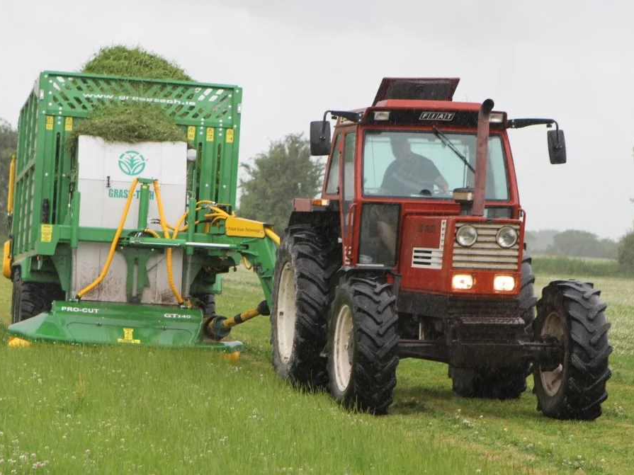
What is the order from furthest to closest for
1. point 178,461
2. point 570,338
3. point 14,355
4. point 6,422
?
point 14,355, point 570,338, point 6,422, point 178,461

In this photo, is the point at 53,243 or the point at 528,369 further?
the point at 53,243

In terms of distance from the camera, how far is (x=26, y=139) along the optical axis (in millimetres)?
16442

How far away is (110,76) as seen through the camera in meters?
14.8

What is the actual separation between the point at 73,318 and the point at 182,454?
6.56 m

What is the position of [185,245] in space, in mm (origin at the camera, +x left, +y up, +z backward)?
(1568, -93, -13816)

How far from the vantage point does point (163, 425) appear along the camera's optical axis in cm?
807

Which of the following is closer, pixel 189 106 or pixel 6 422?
pixel 6 422

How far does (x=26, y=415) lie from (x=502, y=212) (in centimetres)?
452

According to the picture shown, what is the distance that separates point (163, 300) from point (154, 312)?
0.78m

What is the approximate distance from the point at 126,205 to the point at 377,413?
5.38 m

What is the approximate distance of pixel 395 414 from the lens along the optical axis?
9826 millimetres

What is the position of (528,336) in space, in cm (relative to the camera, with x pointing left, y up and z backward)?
(-182, -85, -988)

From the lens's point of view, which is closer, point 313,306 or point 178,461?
point 178,461

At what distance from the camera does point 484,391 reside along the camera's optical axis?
11167mm

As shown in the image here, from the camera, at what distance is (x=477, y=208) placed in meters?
9.65

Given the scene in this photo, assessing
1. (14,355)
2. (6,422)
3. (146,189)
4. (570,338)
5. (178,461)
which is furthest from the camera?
(146,189)

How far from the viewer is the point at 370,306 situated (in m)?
9.38

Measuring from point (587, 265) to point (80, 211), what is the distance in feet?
219

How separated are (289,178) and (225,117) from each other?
55.5m

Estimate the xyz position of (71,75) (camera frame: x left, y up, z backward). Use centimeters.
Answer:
(307, 203, -1459)

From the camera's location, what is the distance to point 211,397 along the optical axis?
30.9 feet

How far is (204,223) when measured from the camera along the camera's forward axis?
1445 cm
